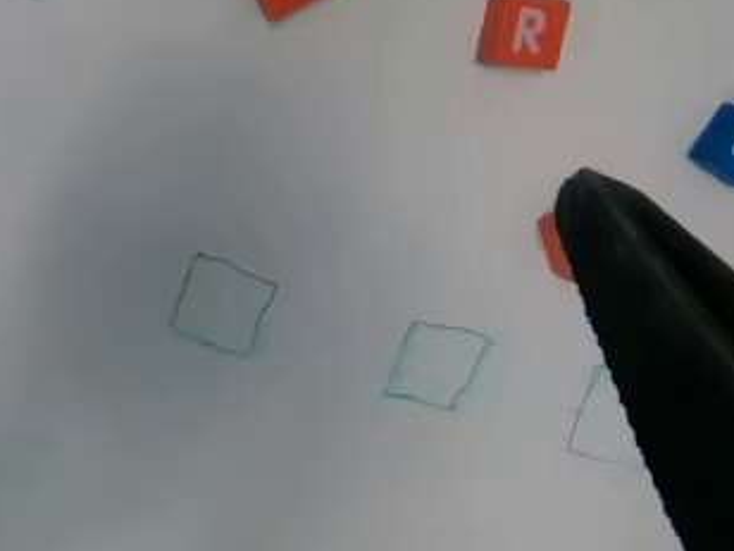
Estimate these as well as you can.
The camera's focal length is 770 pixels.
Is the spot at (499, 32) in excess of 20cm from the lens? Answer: Yes.
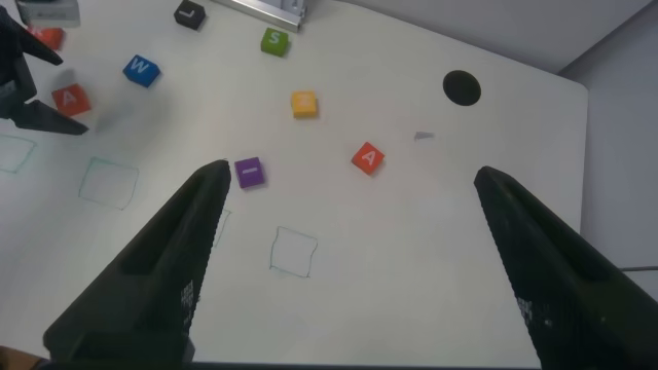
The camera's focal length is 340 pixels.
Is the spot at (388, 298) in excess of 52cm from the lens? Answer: No.
